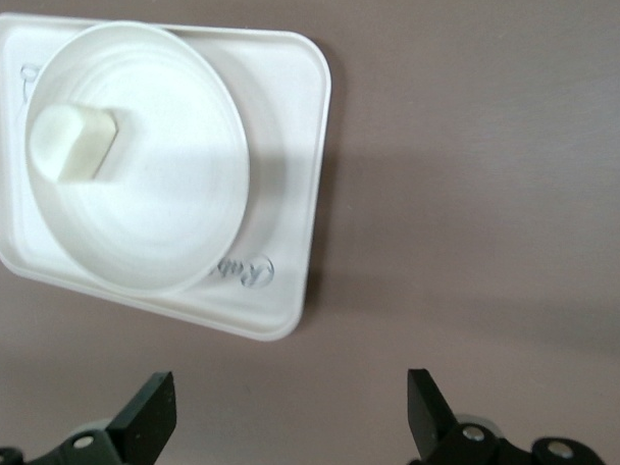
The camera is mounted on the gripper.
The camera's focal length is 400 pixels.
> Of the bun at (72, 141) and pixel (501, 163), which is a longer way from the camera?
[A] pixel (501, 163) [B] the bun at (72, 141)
B
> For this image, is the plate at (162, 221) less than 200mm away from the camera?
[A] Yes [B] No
B
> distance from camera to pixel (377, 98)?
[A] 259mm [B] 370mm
A
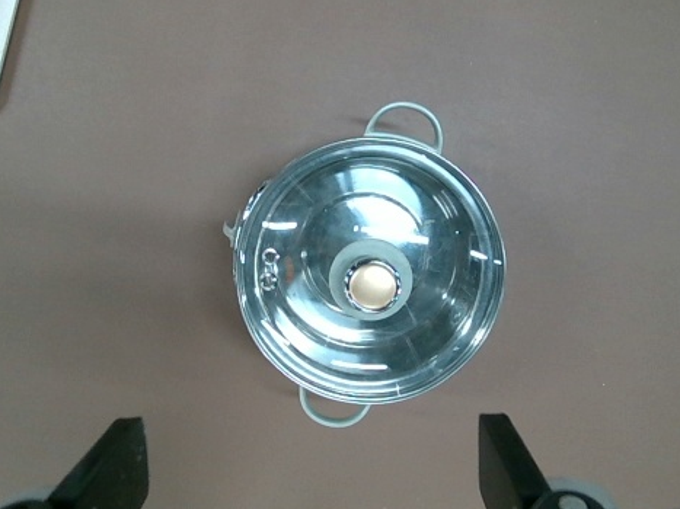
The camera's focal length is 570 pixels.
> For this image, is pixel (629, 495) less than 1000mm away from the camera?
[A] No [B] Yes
B
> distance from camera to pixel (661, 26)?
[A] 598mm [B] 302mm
A
